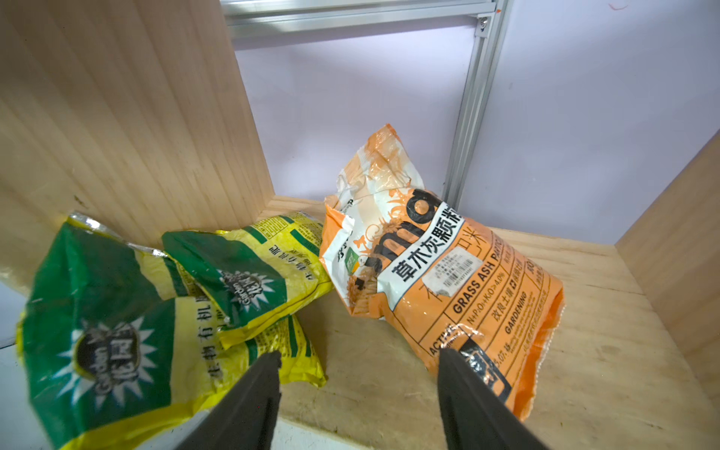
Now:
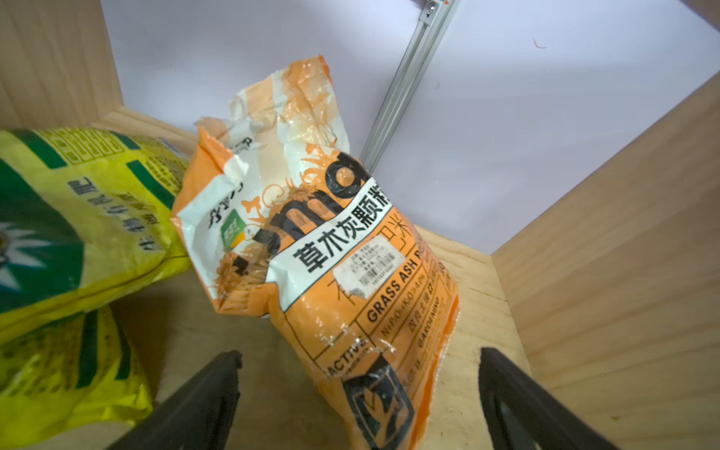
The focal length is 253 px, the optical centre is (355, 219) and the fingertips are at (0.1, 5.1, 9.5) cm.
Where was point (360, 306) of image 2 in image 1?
[446, 302]
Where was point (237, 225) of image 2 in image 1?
[353, 257]
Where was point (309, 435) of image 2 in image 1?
[428, 408]
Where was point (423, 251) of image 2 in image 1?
[502, 253]
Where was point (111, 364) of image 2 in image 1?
[302, 346]
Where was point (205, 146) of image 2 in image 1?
[330, 214]
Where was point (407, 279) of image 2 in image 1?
[485, 278]
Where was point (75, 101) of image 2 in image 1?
[255, 200]
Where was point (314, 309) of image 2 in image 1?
[412, 306]
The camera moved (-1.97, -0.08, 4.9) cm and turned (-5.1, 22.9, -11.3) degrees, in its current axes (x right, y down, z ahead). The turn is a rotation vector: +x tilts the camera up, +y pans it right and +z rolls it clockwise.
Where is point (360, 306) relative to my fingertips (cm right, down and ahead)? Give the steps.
In image 1: (446, 302)
Lens distortion: small
Without the rotation = (446, 302) rotated by (5.1, -22.9, 11.3) degrees = (327, 280)
Shift in x = 327 - 360 = -33 px
Pixels from centre = 327 - 355 = -28 px
Depth = (focal length * move right - pixels from centre * move ahead) / shift = (253 * (-1.97) - (-28) * 4.9) / (-33) = (-498.41 - (-137.2)) / (-33) = -361.21 / (-33) = 10.9 cm
Right of the camera ≈ 0.2 cm
Down from the camera ≈ 3.5 cm
Offset = (right, down, depth) - fingertips = (0.2, 3.5, 10.9) - (0.1, 5.1, 9.5) = (0.1, -1.6, 1.4) cm
If I closed now, would that point be between the fingertips? no
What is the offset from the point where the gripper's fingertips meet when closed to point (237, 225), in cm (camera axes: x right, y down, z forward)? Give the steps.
In image 1: (353, 257)
Lens distortion: small
Without the rotation = (353, 257) rotated by (5.1, -22.9, 11.3) degrees = (241, 225)
Shift in x = 241 - 237 = 4 px, too small to triangulate
Depth by eye ≈ 12.7 cm
Right of the camera = (x - centre x) * depth / focal length = (237 - 355) * 12.7 / 253 = -5.9 cm
Down from the camera = (y - centre y) * depth / focal length = (225 - 219) * 12.7 / 253 = 0.3 cm
Offset = (right, down, depth) - fingertips = (-5.9, 0.3, 12.7) - (0.1, 5.1, 9.5) = (-6.0, -4.8, 3.2) cm
If I closed now, would that point be between the fingertips? no
